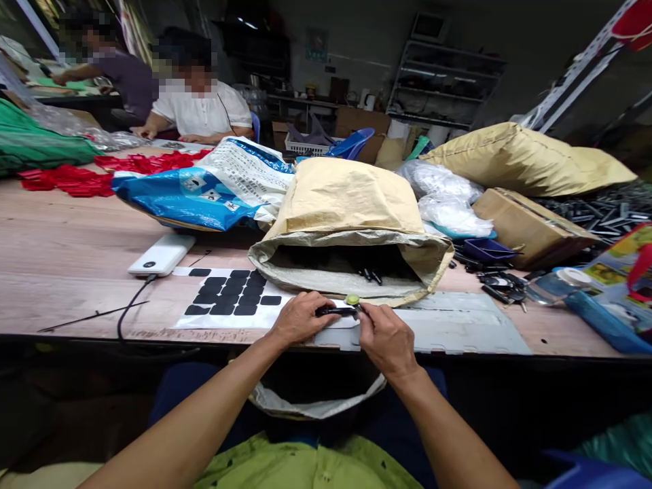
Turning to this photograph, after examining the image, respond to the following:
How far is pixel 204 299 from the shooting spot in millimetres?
460

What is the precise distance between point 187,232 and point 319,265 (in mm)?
399

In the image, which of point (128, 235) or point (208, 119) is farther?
point (208, 119)

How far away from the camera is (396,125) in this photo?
3.21m

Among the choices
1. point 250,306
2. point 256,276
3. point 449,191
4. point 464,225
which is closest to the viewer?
point 250,306

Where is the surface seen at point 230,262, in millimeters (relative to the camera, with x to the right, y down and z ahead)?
(-228, 58, 548)

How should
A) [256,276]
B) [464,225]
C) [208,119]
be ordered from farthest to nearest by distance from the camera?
1. [208,119]
2. [464,225]
3. [256,276]

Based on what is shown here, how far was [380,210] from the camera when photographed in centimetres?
48.6

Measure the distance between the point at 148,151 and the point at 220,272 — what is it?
1.03 m

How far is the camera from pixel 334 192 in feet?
1.82

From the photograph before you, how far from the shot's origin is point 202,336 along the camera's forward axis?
1.304 feet

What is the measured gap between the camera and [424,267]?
1.629ft

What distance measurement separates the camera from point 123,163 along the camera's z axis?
891mm

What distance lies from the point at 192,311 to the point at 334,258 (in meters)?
0.33

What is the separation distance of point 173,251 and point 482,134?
109.4 cm

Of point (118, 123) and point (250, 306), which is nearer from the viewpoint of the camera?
point (250, 306)

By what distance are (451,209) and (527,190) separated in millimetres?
507

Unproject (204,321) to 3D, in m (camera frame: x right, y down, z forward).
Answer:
(-0.220, 0.187, 0.420)

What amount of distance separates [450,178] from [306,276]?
76.3 centimetres

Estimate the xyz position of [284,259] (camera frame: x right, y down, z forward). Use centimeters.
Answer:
(-10.3, 5.1, 56.2)

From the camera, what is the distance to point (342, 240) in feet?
1.58

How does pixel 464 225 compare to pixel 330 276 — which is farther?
pixel 464 225

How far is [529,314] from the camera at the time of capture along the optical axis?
46.8 centimetres
